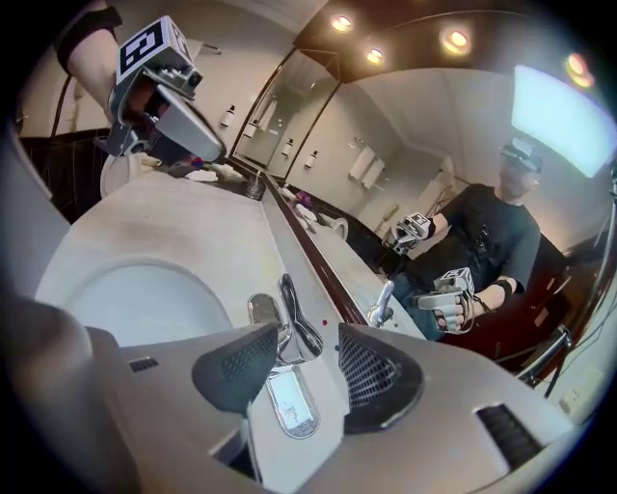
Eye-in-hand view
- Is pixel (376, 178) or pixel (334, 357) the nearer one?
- That's pixel (334, 357).
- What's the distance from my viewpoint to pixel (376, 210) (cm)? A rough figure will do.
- 172 cm, roughly.
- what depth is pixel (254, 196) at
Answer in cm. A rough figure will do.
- Depth: 79 cm.
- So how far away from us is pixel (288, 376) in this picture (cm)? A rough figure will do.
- It's about 19 cm away.
